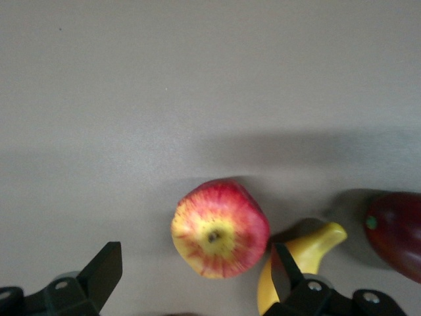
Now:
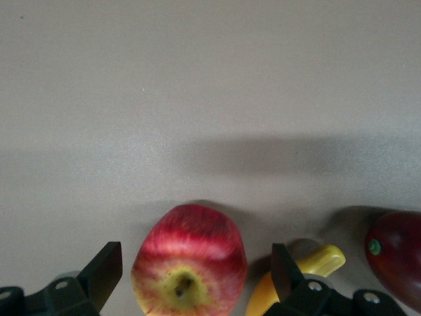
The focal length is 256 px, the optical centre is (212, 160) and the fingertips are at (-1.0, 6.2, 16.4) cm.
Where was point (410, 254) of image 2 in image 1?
[402, 227]
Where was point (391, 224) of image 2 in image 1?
[387, 204]
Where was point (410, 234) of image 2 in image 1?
[404, 212]
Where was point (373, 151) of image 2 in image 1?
[373, 140]
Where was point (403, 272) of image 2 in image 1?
[396, 242]
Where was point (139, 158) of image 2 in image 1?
[164, 150]
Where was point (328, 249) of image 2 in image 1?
[331, 225]
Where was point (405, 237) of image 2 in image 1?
[400, 214]
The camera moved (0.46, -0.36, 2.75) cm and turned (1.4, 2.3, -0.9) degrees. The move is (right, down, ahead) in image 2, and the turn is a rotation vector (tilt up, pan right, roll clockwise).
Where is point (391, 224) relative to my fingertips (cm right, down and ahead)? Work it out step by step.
Same point in image 1: (387, 204)
Lens distortion: small
Corrected for the turn = (387, 204) rotated by (-1.4, -2.3, 0.9) degrees = (372, 212)
Shift in x = 372 - 391 = -19 px
Pixels from centre = 372 - 212 = 160 px
Depth = (focal length * move right - pixels from centre * move ahead) / shift = (256 * 0.46 - 160 * 2.75) / (-19) = (117.76 - 440) / (-19) = -322.24 / (-19) = 17.0 cm
Right of the camera = (x - centre x) * depth / focal length = (391 - 212) * 17.0 / 256 = 11.9 cm
Down from the camera = (y - centre y) * depth / focal length = (224 - 160) * 17.0 / 256 = 4.2 cm
From the fingertips = (right, down, depth) - fingertips = (11.9, 4.2, 17.0) - (-1.0, 6.2, 16.4) = (12.9, -2.0, 0.6) cm
Between the fingers? no
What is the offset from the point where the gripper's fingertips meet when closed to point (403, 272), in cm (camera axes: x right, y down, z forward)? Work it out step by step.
Same point in image 1: (396, 242)
Lens distortion: small
Corrected for the turn = (396, 242) rotated by (-1.4, -2.3, 0.9) degrees = (381, 249)
Shift in y = 249 - 272 = -23 px
Pixels from centre = 249 - 160 = 89 px
Depth = (focal length * move down - pixels from centre * move ahead) / shift = (256 * (-0.36) - 89 * 2.75) / (-23) = (-92.16 - 244.75) / (-23) = -336.91 / (-23) = 14.6 cm
Right of the camera = (x - centre x) * depth / focal length = (403 - 212) * 14.6 / 256 = 10.9 cm
Down from the camera = (y - centre y) * depth / focal length = (272 - 160) * 14.6 / 256 = 6.4 cm
From the fingertips = (right, down, depth) - fingertips = (10.9, 6.4, 14.6) - (-1.0, 6.2, 16.4) = (11.9, 0.2, -1.8) cm
Between the fingers? no
